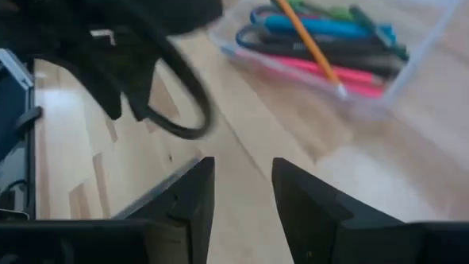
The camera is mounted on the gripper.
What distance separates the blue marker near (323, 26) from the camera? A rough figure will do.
about 273 mm

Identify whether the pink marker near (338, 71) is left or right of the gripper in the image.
right

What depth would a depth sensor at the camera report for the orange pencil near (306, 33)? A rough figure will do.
about 270 mm

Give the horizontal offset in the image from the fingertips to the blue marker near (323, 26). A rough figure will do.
right 98 mm

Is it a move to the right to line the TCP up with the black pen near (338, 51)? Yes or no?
yes

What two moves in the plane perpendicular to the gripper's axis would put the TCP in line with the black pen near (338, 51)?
right 107 mm, then up 32 mm

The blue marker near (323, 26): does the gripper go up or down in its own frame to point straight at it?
up

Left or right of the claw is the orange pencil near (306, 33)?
right

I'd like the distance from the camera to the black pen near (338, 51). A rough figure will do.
about 258 mm

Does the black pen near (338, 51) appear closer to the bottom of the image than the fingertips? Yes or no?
no

